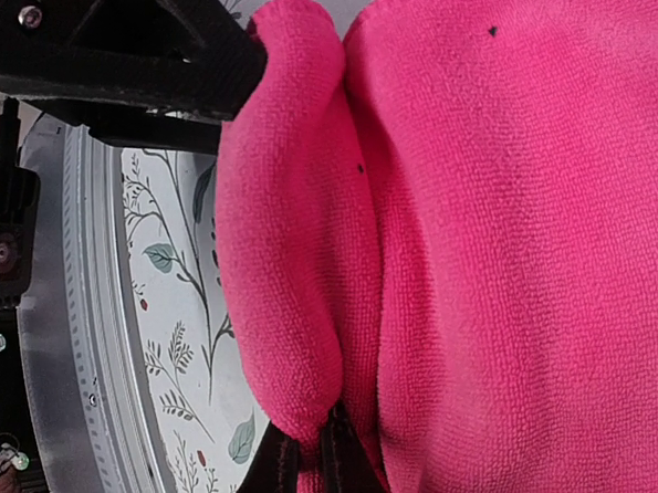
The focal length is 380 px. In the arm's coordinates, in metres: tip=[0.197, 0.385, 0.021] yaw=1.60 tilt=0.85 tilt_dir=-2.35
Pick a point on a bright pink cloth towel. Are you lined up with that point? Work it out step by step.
Bright pink cloth towel: at (438, 195)
Going straight down, the gripper lands at: (339, 403)
Gap right in the image ≈ 0.034 m
Gap up in the image ≈ 0.057 m
Image right, in the arm's axes = (cos(yaw), sin(yaw)) = (cos(1.60), sin(1.60)) = (-0.029, 1.000)
Image up, in the arm's axes = (-sin(yaw), cos(yaw)) = (-1.000, -0.029)
Move = gap right × image right + gap up × image up = 0.034 × (-0.029, 1.000) + 0.057 × (-1.000, -0.029) = (-0.058, 0.032) m
Goal = tip + move = (0.197, 0.385) + (-0.058, 0.032) = (0.139, 0.417) m
Distance to move = √((-0.058)² + 0.032²) = 0.066 m
Lined up (within 0.02 m)? 0.066 ≥ 0.02, so no
